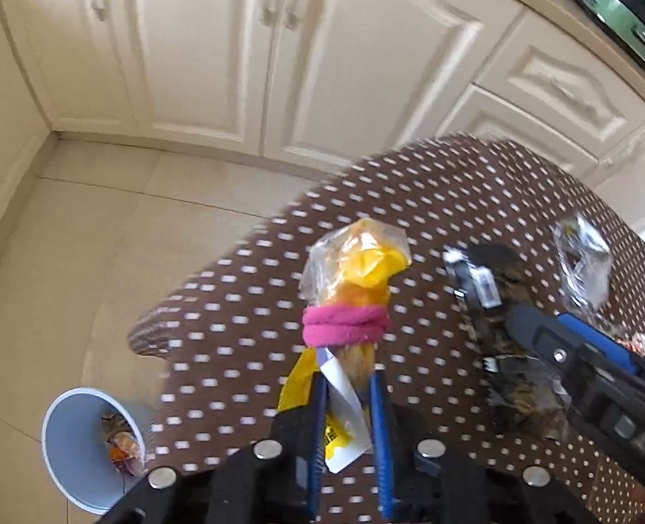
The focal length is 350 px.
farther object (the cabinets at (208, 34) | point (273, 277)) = the cabinets at (208, 34)
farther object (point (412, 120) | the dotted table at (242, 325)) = point (412, 120)
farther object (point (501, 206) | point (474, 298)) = point (501, 206)
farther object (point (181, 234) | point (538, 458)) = point (181, 234)
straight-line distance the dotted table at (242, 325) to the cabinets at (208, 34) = 70.1 cm
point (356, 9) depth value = 50.4 cm
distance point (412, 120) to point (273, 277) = 69.3 cm
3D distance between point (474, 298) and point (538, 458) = 11.7 cm
